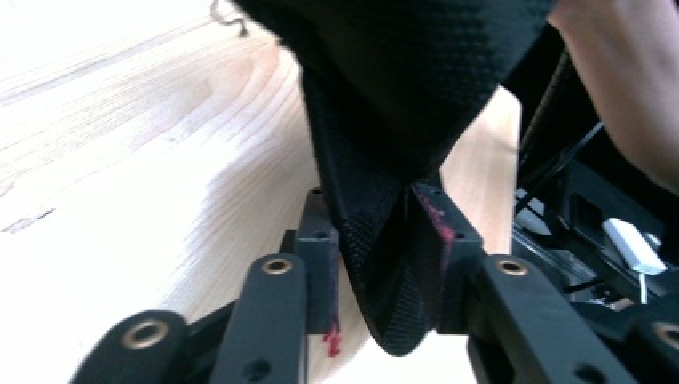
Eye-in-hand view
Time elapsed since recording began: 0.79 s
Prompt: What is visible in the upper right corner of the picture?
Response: Part of a person's arm

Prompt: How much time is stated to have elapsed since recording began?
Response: 0.79 s

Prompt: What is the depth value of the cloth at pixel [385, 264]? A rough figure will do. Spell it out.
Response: Eleven centimetres.

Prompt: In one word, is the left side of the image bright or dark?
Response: Bright

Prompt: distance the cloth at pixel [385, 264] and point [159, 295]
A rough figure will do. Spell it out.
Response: Eleven centimetres.

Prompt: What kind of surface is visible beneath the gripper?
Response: It is a light-coloured wooden tabletop with visible grain.

